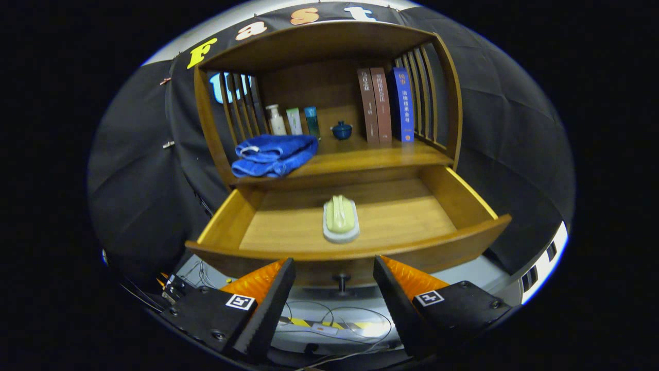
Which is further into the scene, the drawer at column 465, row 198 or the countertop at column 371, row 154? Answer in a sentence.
Of the two, the drawer at column 465, row 198 and the countertop at column 371, row 154, the farther is the countertop.
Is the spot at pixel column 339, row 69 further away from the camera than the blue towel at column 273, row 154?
Yes.
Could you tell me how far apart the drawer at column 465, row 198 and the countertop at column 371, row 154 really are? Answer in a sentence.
The countertop at column 371, row 154 lies at a distance from the drawer at column 465, row 198 of about 24.3 cm.
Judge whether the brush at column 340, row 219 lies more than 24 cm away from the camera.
Yes.
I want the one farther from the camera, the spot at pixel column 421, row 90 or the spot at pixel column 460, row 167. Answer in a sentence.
Of the spot at pixel column 421, row 90 and the spot at pixel column 460, row 167, the more remote from the camera is the spot at pixel column 460, row 167.
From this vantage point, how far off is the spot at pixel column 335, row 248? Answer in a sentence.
Measured from the camera, the spot at pixel column 335, row 248 is 31.4 cm away.
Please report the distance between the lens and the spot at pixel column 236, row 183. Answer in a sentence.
Seen from the camera, the spot at pixel column 236, row 183 lies at a depth of 35.1 cm.
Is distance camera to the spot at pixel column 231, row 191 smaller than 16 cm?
No.
